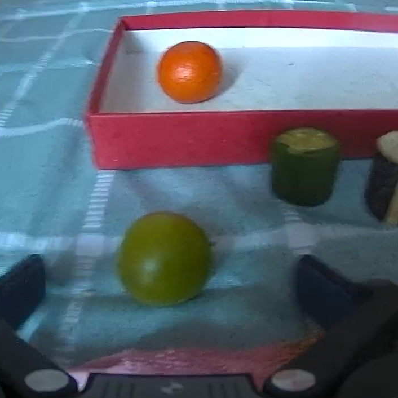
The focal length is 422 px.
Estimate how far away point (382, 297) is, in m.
0.087
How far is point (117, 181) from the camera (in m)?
0.215
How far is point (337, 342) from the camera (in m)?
0.071
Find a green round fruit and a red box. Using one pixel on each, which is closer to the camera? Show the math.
Green round fruit: at (163, 265), depth ≈ 13.6 cm
Red box: at (210, 142), depth ≈ 20.8 cm
Depths: 13.6 < 20.8
Closer to the camera: green round fruit
